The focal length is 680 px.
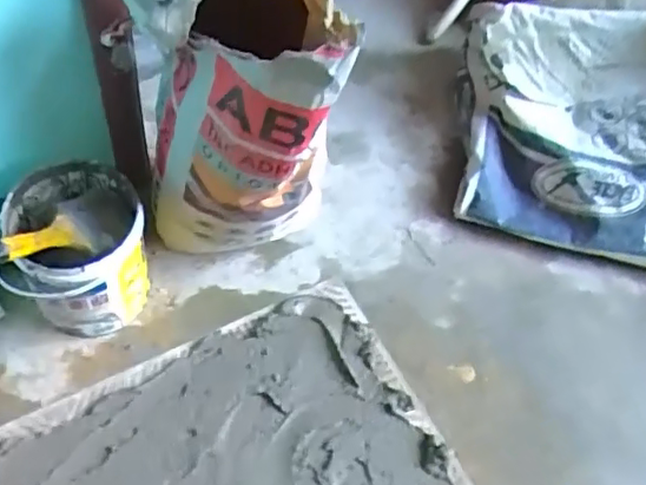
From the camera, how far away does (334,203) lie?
115.2 cm

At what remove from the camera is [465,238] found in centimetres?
111.1

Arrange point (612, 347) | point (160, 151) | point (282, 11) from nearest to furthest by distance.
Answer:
point (282, 11), point (160, 151), point (612, 347)

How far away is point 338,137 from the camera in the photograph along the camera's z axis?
3.848ft

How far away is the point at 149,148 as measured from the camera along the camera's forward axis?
123.1 cm

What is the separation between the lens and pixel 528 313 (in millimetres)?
1058

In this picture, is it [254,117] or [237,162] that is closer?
[254,117]

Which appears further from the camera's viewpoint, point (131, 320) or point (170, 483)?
point (131, 320)

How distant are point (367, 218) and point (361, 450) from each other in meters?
0.546

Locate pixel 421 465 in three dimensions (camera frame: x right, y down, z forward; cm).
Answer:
(8.5, 19.4, 62.0)

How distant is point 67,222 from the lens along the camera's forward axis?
869 mm

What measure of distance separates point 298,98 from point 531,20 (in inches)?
26.15

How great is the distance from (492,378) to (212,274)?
1.444 feet

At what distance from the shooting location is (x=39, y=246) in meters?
0.825

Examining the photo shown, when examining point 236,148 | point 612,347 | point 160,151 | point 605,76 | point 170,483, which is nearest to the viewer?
point 170,483

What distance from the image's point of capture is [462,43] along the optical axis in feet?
3.942

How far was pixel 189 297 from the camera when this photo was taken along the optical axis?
1.049 metres

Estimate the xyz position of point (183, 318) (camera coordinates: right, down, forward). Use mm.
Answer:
(-211, 113, 1026)

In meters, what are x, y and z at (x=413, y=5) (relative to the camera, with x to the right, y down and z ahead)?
(0.181, -0.478, 1.372)

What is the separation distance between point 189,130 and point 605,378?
68.1 centimetres

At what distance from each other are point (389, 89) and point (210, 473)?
0.784 metres

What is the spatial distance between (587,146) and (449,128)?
217 millimetres

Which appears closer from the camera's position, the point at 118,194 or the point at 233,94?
the point at 233,94
